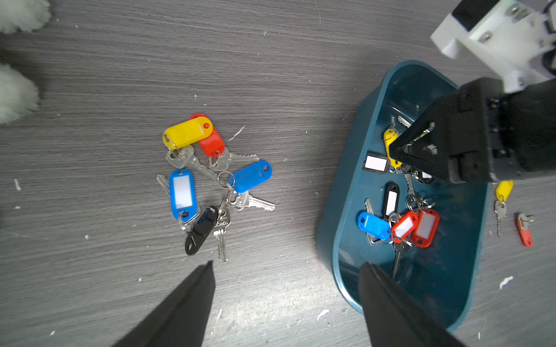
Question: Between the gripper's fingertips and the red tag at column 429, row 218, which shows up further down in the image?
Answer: the gripper's fingertips

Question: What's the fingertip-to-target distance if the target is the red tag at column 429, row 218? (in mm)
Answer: 245 mm

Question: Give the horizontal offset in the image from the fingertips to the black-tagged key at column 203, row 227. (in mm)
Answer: left 75 mm

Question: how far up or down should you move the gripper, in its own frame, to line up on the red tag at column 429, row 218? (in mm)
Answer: down 80 mm

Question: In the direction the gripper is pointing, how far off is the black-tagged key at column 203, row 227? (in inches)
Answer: 3.1 in

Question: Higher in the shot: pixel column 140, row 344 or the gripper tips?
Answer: the gripper tips

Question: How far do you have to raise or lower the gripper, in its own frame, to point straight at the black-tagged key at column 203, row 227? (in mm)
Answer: down 43 mm

